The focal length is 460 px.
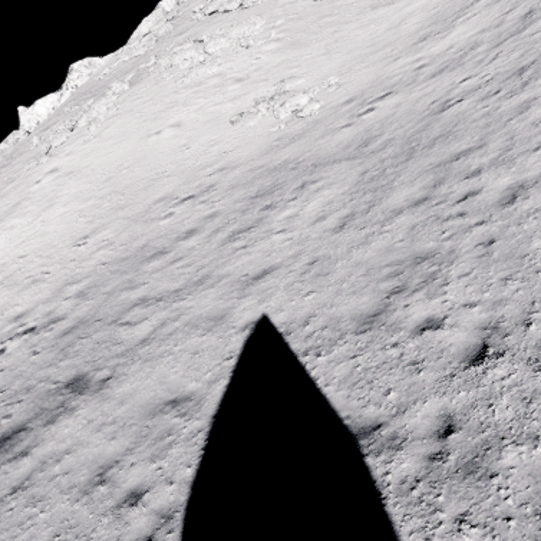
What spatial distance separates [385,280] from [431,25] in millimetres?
17595

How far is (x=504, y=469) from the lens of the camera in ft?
18.2

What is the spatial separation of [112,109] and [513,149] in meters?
26.9

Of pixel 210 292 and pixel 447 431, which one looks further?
pixel 210 292

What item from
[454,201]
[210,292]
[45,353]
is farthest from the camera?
[45,353]

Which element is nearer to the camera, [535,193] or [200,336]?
[535,193]

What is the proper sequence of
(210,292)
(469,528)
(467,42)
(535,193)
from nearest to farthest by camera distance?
(469,528) < (535,193) < (210,292) < (467,42)

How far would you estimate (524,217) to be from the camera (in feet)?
29.0

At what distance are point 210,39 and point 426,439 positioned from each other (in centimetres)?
3264

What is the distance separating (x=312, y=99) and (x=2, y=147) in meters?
33.1

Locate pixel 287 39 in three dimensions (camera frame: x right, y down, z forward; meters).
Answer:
(1.08, -14.44, 27.76)

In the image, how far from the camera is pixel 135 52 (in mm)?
38172

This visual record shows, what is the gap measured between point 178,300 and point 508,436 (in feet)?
30.4

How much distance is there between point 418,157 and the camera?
13.0 m

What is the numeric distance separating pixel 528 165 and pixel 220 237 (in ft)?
29.9

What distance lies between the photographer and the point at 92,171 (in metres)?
25.8

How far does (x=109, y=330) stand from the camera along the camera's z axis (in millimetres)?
13615

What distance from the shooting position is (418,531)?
547cm

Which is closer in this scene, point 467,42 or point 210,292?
point 210,292

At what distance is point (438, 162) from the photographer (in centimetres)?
1218

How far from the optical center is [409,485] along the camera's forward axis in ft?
19.5

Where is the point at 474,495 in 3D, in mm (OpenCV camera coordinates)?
(2374, 2600, 5484)

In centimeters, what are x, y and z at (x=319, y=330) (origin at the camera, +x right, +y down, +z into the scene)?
(98, 118, 928)
